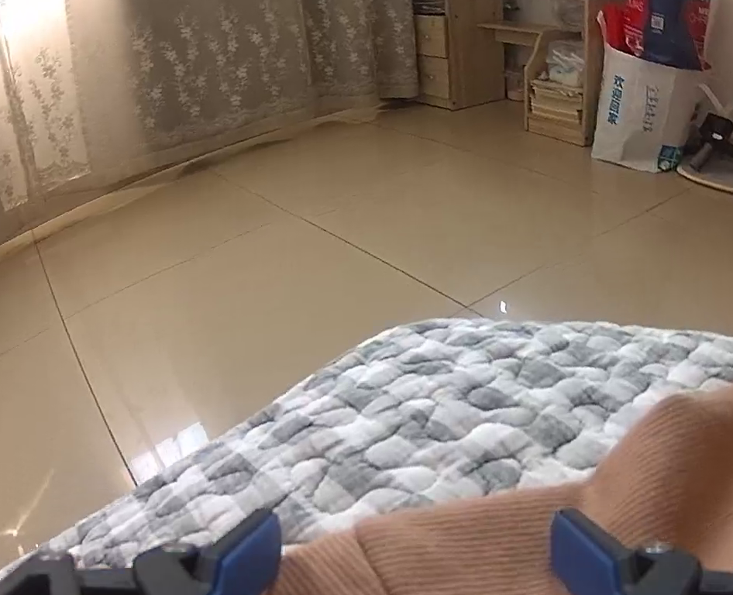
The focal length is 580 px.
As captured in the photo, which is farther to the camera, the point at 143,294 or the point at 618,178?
the point at 618,178

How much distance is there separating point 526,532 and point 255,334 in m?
0.896

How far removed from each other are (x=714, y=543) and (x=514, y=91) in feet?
7.186

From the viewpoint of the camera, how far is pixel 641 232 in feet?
3.875

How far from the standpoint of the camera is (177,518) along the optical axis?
19.4 cm

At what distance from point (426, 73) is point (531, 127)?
0.497m

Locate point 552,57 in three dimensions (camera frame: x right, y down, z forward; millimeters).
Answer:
(573, -786, 1682)

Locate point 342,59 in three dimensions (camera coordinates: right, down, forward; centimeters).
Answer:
(-9.3, -83.8, 191.5)

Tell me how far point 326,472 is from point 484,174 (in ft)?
4.596

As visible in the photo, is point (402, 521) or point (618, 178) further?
point (618, 178)

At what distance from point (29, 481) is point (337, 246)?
77.1cm

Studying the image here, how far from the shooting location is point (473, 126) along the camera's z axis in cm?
187.9

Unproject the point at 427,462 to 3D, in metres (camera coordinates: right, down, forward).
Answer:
(0.021, 0.059, 0.200)

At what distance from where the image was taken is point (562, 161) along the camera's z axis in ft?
5.110

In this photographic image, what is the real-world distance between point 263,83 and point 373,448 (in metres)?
1.784

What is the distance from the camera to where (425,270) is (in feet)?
3.666

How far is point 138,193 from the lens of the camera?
5.538 feet

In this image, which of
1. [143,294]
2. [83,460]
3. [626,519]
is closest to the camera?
[626,519]

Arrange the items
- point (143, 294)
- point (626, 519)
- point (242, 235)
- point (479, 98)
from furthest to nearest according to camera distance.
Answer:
point (479, 98) > point (242, 235) > point (143, 294) > point (626, 519)

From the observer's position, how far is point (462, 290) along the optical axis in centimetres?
104.6

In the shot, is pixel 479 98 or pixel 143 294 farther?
pixel 479 98

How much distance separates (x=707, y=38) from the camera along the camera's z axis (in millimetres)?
1293

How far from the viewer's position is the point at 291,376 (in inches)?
35.43
